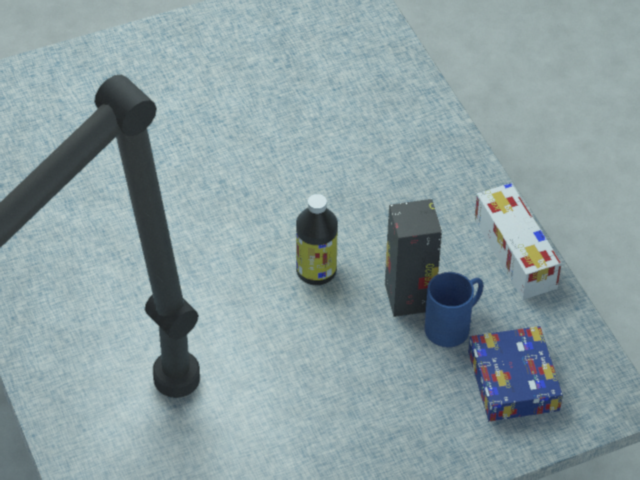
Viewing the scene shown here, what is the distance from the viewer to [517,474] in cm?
307.0

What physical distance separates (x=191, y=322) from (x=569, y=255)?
1.445 m

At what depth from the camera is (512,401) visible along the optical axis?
310.4 centimetres

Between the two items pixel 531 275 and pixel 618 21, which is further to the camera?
pixel 618 21

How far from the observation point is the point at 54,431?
3.114 m

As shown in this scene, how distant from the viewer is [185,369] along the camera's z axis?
3133 millimetres

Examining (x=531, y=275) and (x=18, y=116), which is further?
(x=18, y=116)

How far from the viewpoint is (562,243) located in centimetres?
429.6

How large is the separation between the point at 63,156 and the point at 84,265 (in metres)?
0.747

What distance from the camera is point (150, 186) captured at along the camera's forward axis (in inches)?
108.59

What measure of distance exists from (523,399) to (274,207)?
59.6 cm

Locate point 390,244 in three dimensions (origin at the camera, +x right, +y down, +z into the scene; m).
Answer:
(0.115, 0.007, 3.193)

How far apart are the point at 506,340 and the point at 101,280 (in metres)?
0.691

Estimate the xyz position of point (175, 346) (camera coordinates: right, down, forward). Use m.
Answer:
(-0.227, 0.167, 3.075)

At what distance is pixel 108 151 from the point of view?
3.500 metres

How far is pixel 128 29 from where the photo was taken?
3.700m

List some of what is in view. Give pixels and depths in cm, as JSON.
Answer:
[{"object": "mug", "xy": [450, 308], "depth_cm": 314.7}]
